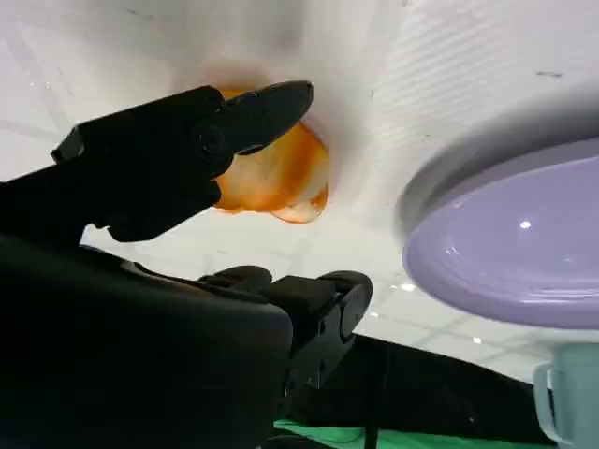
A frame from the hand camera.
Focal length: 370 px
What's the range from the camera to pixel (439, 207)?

18.1 cm.

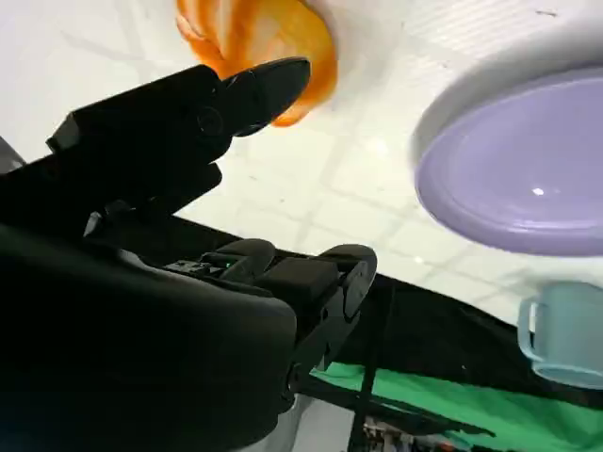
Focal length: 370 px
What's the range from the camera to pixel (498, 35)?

19.3 cm.

